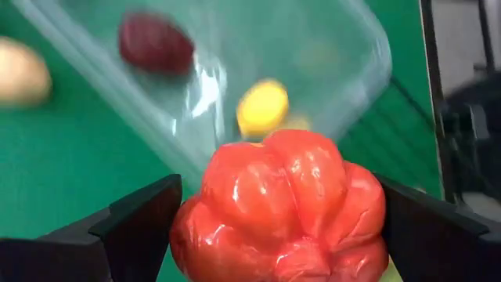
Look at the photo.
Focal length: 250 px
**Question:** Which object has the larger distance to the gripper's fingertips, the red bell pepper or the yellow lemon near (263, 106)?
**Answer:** yellow lemon

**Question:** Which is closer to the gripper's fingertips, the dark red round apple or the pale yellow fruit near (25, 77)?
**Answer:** dark red round apple

